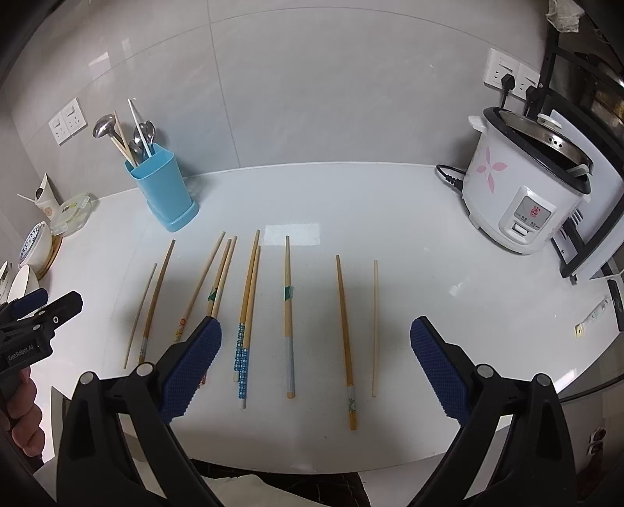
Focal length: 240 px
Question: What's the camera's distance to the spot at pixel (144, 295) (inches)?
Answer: around 12.8 in

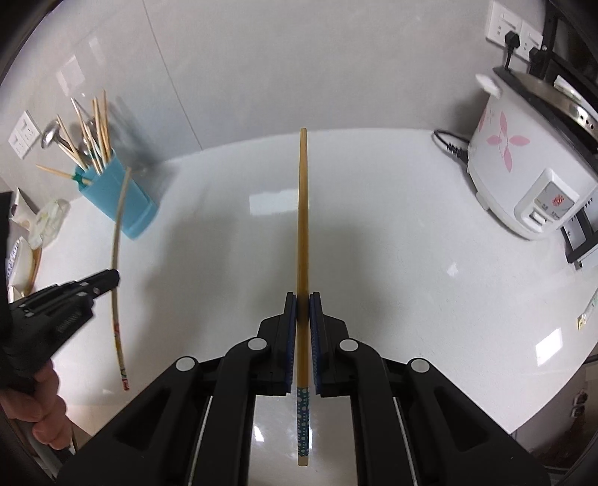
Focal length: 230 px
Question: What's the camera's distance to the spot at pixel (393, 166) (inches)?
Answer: around 13.4 in

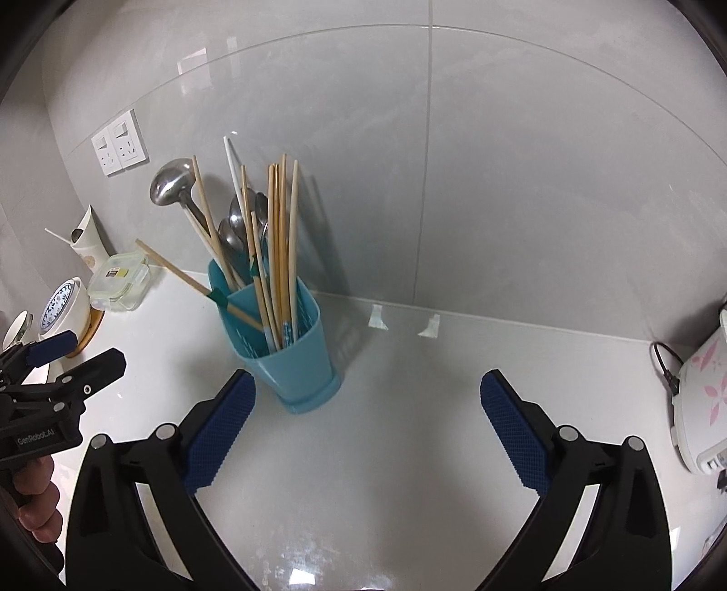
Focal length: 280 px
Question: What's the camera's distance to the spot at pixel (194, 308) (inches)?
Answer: around 16.1 in

